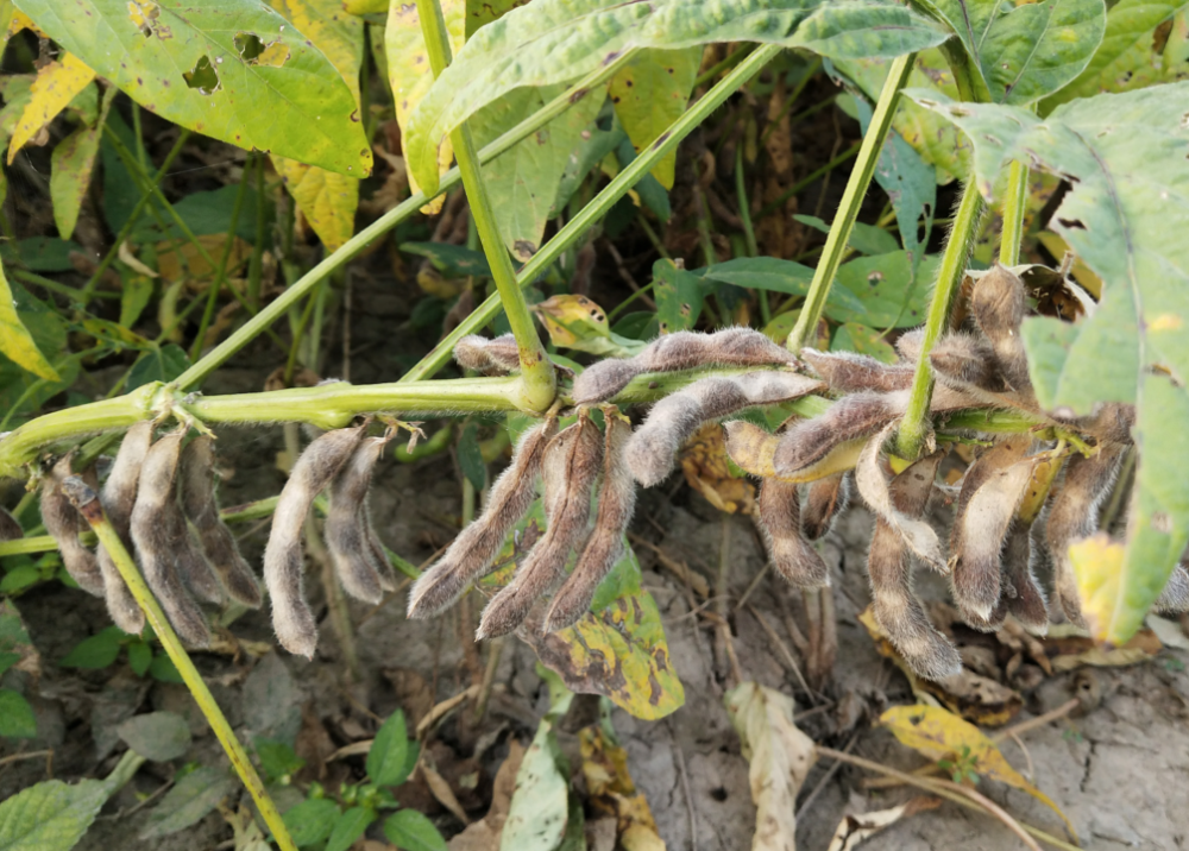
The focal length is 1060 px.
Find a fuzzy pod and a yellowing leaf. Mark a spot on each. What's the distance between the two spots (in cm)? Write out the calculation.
Fuzzy pod: at (290, 533), depth ≈ 20.1 cm
Yellowing leaf: at (958, 748), depth ≈ 31.1 cm
Gap across the image ≈ 18.0 cm
Depth gap = 31.1 - 20.1 = 11.0 cm
Straight-line distance = √(gap across the image² + depth gap²) = √(18.0² + 11.0²) = 21.1 cm
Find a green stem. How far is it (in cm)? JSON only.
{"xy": [384, 227], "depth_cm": 23.8}
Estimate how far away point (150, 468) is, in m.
0.206
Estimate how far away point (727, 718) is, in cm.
33.8
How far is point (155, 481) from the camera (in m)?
0.206
